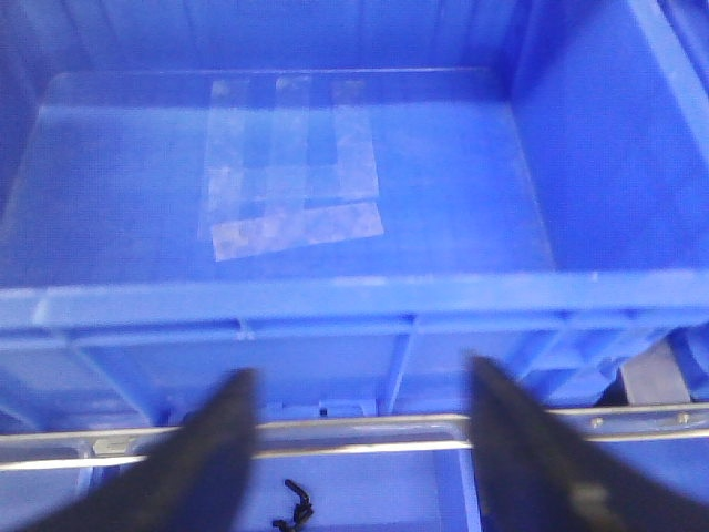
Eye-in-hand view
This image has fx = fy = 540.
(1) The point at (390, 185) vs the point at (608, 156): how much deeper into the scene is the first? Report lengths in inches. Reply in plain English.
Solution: Roughly 4.4 inches.
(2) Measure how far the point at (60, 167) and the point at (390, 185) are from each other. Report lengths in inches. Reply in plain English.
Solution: Close to 10.1 inches.
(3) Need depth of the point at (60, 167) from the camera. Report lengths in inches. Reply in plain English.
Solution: Roughly 16.8 inches.
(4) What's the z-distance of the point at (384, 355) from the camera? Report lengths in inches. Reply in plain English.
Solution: About 10.2 inches.
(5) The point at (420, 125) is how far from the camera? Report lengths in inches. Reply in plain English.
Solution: It's about 18.2 inches away.
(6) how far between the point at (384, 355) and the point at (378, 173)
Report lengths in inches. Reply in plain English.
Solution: I'd say 8.3 inches.
